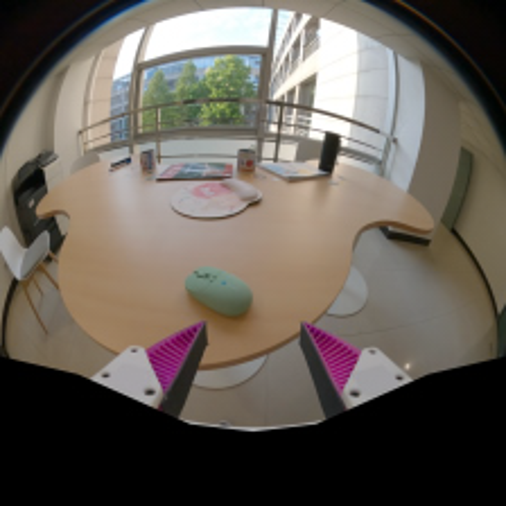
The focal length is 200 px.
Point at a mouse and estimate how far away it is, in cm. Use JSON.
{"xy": [222, 292], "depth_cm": 24.7}
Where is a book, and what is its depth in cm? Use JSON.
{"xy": [179, 170], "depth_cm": 69.3}
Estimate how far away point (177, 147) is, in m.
1.874
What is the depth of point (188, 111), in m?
1.623
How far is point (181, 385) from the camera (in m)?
0.083
